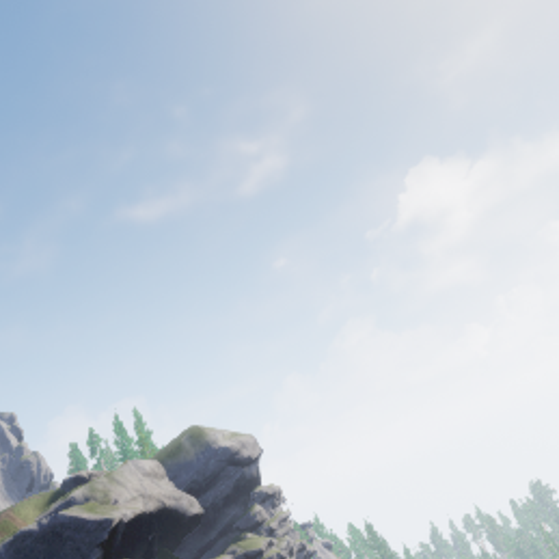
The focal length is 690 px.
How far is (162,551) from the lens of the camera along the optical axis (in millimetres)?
83545

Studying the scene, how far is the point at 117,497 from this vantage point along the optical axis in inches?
2980

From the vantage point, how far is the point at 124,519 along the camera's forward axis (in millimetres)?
72385

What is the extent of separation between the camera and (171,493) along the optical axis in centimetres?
8288
